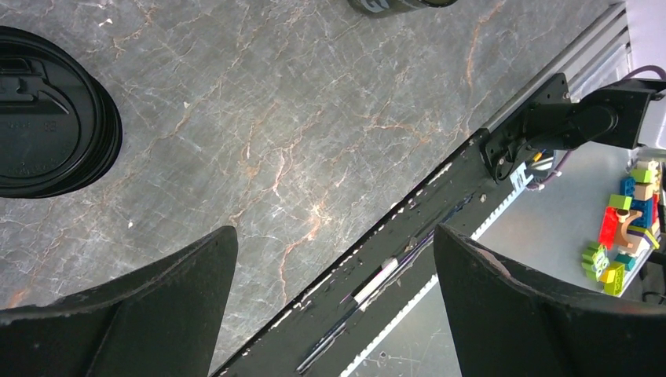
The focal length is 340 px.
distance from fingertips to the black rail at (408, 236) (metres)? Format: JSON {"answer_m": 0.287}
